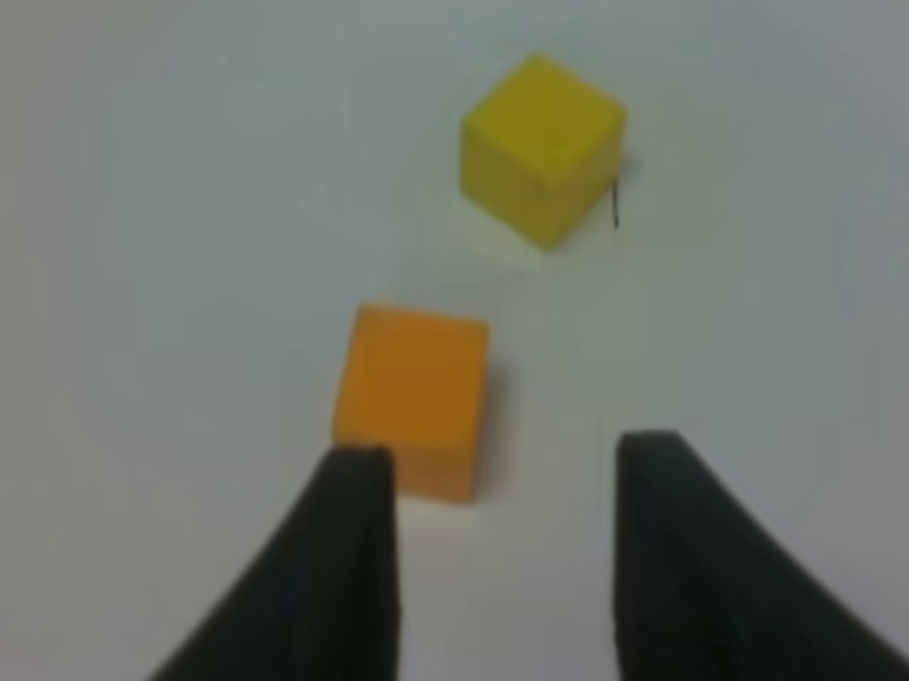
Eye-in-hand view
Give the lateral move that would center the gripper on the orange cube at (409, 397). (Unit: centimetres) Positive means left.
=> 0.8
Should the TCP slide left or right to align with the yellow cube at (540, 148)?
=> right
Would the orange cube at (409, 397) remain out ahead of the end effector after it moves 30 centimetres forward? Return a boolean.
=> false
